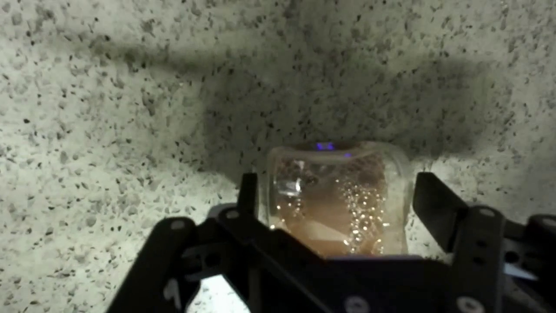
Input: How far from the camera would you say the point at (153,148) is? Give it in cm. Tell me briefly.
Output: In camera coordinates, the point at (153,148) has a depth of 16.8 cm.
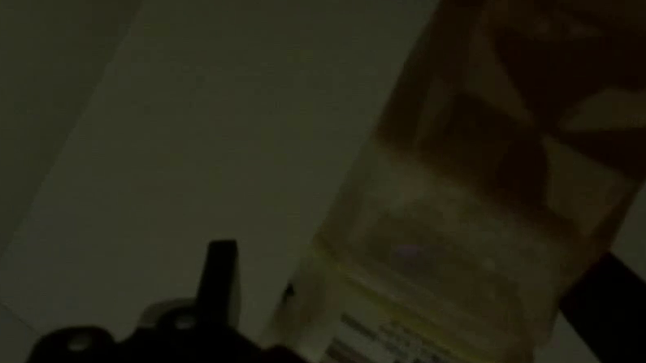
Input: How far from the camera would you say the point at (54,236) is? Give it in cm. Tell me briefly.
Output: In camera coordinates, the point at (54,236) has a depth of 40.0 cm.
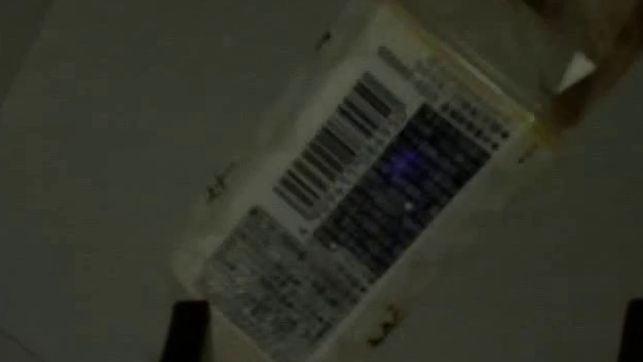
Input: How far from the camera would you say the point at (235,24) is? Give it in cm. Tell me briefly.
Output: In camera coordinates, the point at (235,24) has a depth of 38.9 cm.
